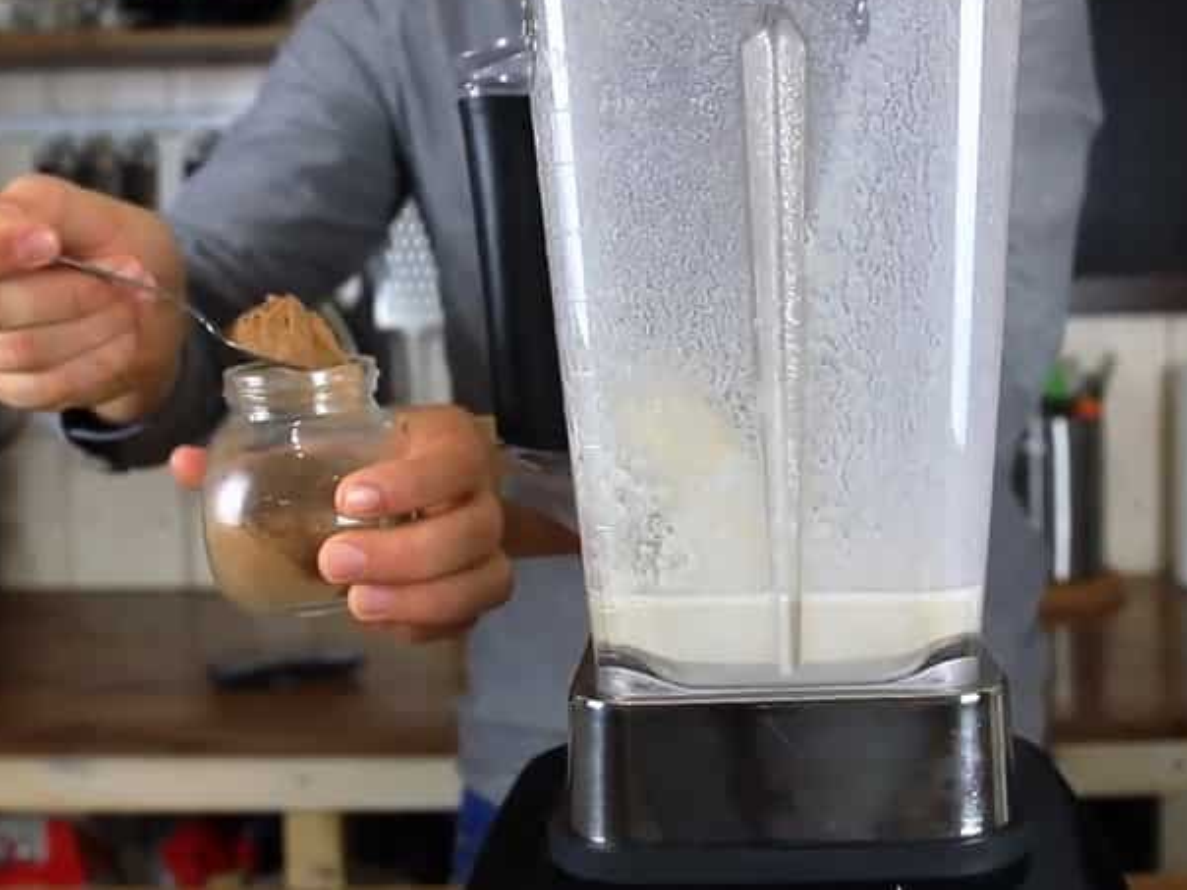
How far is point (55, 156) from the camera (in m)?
1.849
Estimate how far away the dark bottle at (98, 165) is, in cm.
183.0
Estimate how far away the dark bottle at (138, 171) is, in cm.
185.4
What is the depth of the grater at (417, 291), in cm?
184.8
